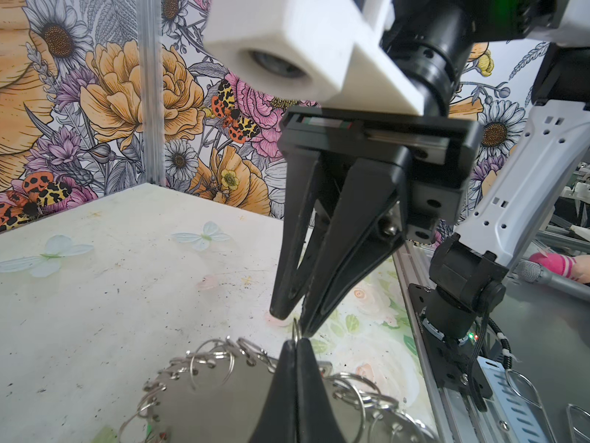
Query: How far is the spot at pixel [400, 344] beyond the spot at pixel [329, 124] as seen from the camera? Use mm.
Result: 253 mm
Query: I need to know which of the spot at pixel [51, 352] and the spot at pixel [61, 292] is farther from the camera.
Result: the spot at pixel [61, 292]
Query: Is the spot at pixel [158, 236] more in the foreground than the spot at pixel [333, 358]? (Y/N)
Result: N
